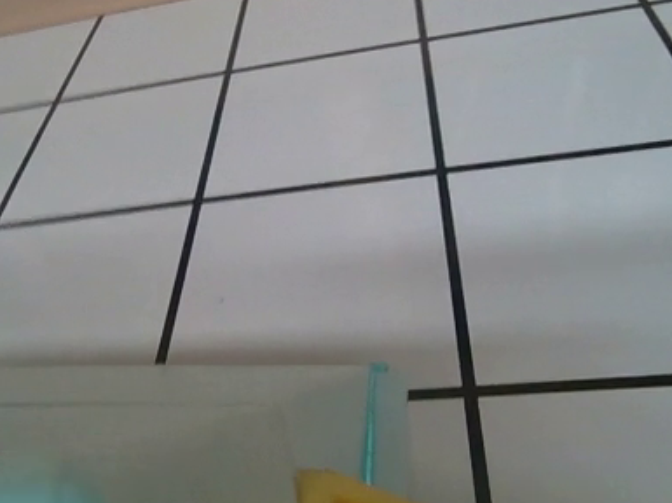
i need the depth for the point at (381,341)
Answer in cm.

22.1 cm.

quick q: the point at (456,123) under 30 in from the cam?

Yes.

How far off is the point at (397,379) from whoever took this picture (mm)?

209 mm.

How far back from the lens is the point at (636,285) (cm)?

22.1 cm.

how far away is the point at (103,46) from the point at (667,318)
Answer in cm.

33.9 cm.

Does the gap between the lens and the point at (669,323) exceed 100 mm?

Yes.

